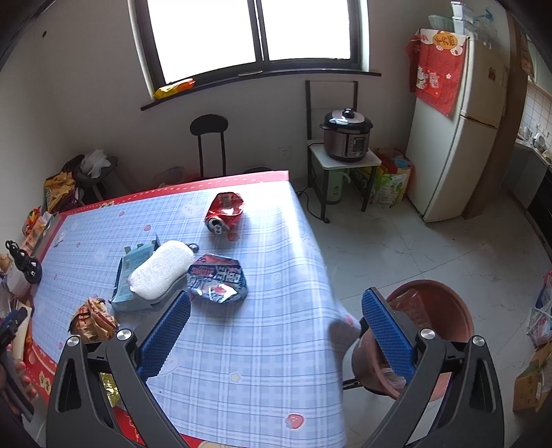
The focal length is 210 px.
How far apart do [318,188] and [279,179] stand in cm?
91.7

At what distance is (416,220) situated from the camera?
1.323 metres

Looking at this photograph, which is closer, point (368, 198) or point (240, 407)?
point (240, 407)

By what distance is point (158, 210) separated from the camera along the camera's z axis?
21.88 inches

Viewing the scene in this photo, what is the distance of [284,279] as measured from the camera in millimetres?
356

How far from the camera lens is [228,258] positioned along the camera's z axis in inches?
14.85

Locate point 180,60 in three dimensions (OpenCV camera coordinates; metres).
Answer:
(-0.598, -1.071, 0.922)

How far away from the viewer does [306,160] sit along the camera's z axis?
1506 mm

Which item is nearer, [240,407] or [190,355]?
[240,407]

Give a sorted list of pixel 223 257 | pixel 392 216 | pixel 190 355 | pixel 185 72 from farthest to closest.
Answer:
pixel 392 216 → pixel 185 72 → pixel 223 257 → pixel 190 355

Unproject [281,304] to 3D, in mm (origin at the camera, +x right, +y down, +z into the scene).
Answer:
(11, 123, 329)

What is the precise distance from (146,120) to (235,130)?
0.606 metres

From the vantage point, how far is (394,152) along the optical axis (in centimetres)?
142.3

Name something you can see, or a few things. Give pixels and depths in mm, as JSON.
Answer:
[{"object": "terracotta-coloured round plastic bin", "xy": [445, 310], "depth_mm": 333}, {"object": "dented red soda can", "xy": [224, 212], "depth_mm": 462}, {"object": "crushed blue-and-red foil packet", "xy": [217, 279], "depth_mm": 365}]

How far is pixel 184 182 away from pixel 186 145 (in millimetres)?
264

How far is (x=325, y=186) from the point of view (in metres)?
1.235

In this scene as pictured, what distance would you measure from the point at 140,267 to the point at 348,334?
1.314 ft

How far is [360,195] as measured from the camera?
1.499 m
